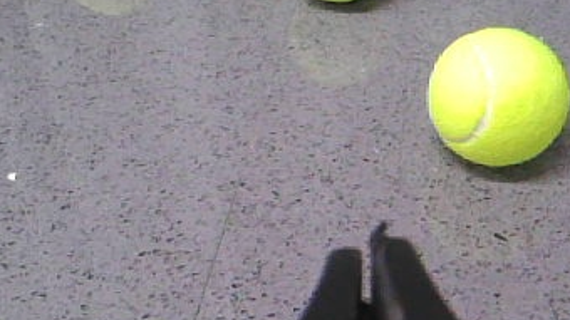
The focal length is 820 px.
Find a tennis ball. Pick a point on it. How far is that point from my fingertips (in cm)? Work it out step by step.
Where the fingertips would meet: at (377, 305), depth ≈ 11.7 cm
Tennis ball: at (498, 82), depth ≈ 36.9 cm
Forward = object depth - fingertip depth = 36.9 - 11.7 = 25.2 cm
Right of the fingertips ≈ 6.1 cm
Down from the fingertips ≈ -3.0 cm
Straight-line distance = sqrt(forward^2 + right^2 + down^2) = sqrt(25.2^2 + 6.1^2 + (-3.0)^2) = 26.1 cm
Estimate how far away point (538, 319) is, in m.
0.33
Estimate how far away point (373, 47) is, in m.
0.50
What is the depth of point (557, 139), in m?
0.42
